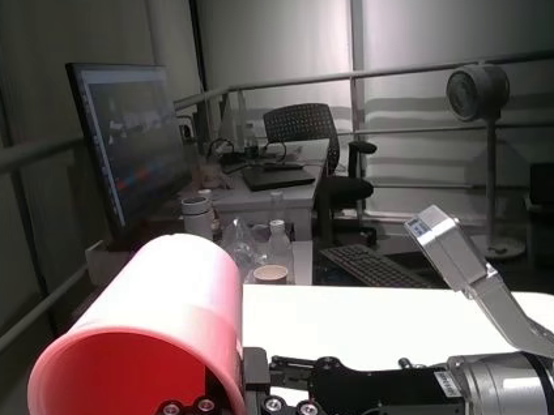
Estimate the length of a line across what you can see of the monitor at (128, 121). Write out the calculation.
True size ≈ 36.3 cm
Endpoints: (114, 66), (152, 211)
Apparent size = sqrt((152 - 114)^2 + (211 - 66)^2) = 150 px
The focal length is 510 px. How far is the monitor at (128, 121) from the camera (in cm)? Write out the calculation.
Depth = focal length * true size / apparent size = 510 * 36.3 / 150 = 123.4 cm
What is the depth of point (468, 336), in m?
0.61
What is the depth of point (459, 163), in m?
3.04
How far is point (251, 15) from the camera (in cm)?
313.6
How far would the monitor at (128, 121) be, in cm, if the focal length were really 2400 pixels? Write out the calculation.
Depth = focal length * true size / apparent size = 2400 * 36.3 / 150 = 580.8 cm
